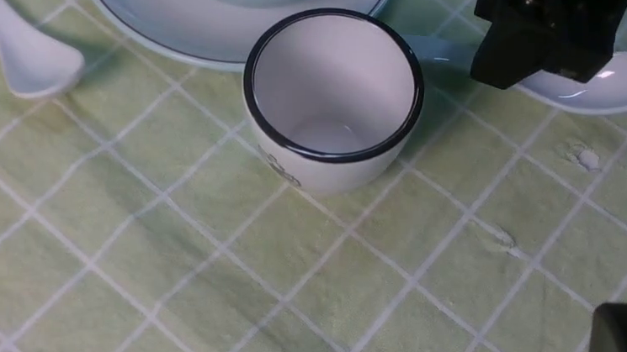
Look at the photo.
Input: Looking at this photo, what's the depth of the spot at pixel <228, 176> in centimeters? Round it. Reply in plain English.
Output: Relative to the camera, the spot at pixel <228, 176> sits at a depth of 39 centimetres.
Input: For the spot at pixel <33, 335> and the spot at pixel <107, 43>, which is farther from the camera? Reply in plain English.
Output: Of the two, the spot at pixel <33, 335> and the spot at pixel <107, 43>, the farther is the spot at pixel <107, 43>.
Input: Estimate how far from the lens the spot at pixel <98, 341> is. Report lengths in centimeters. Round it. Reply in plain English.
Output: In this image, the depth of the spot at pixel <98, 341> is roughly 35 centimetres.
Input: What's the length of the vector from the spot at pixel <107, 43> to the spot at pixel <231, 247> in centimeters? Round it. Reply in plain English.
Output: The 3D distance between the spot at pixel <107, 43> and the spot at pixel <231, 247> comes to 13 centimetres.
